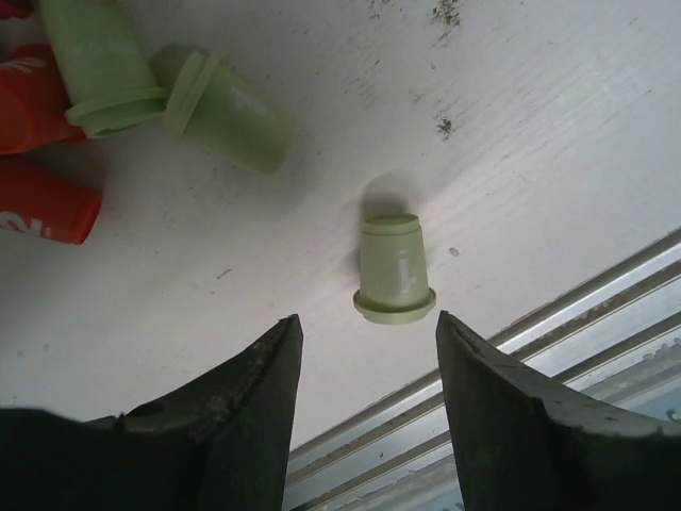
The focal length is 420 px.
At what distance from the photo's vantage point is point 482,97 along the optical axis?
0.538 feet

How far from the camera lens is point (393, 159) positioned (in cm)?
17.7

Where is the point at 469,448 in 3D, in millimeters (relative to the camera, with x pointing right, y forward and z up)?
(32, 103, -47)

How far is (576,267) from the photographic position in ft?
0.653

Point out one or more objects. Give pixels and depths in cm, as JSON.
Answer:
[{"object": "metal rail", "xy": [553, 341], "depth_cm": 22.1}, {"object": "pale green tapered plastic capsule", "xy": [395, 266], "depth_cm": 17.1}, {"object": "white table", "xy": [511, 128], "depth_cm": 16.9}]

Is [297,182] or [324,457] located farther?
[324,457]

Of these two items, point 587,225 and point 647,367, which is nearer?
point 587,225

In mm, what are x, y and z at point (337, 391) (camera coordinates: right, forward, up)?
(-2, 245, -79)

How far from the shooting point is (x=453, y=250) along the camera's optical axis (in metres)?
0.197

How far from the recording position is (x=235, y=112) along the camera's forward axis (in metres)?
0.143

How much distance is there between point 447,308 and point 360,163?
0.088 metres

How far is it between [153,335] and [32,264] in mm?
69

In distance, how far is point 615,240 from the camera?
19.1 cm

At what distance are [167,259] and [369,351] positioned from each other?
0.116 meters

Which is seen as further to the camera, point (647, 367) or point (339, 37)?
point (647, 367)

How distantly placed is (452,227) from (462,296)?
39mm

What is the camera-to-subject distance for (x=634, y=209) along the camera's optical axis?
0.184 metres

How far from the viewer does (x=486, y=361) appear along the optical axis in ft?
0.320
